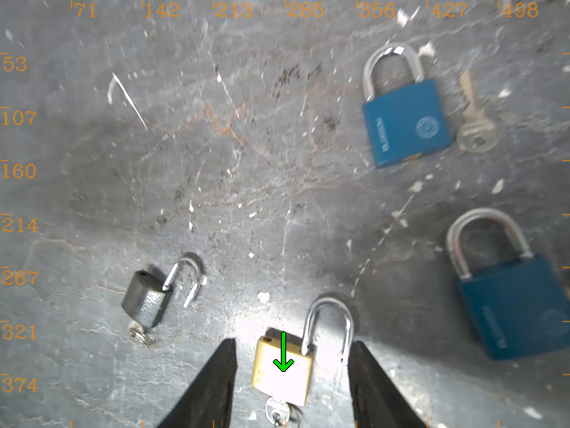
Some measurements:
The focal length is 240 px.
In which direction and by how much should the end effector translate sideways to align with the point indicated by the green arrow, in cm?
Left 0.4 centimeters
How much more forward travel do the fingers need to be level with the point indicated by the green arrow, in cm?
2.7 centimeters
